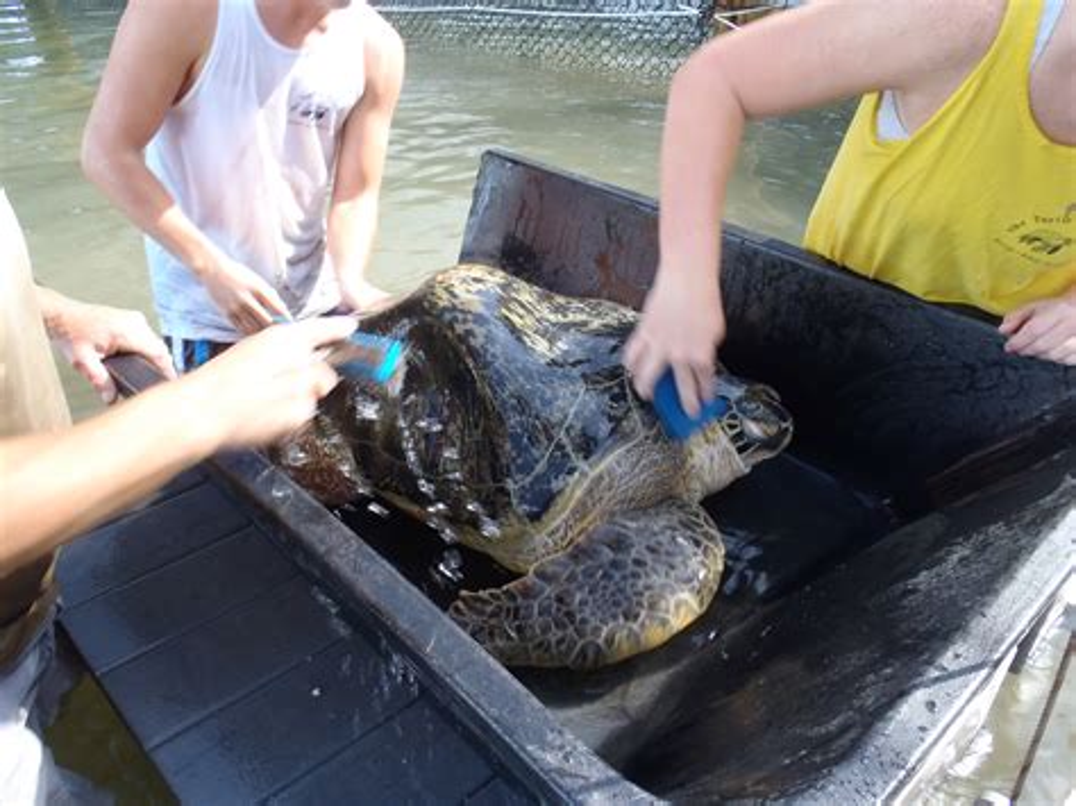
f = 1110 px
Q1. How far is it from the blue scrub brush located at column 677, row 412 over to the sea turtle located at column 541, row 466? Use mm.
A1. ~173mm

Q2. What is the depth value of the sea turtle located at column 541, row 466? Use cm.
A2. ~130.8cm

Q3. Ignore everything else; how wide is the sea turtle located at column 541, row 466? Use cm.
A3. ~52.0cm

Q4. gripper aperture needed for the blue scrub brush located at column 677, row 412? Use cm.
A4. ~7.0cm

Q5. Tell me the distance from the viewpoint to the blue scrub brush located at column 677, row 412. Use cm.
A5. ~130.3cm

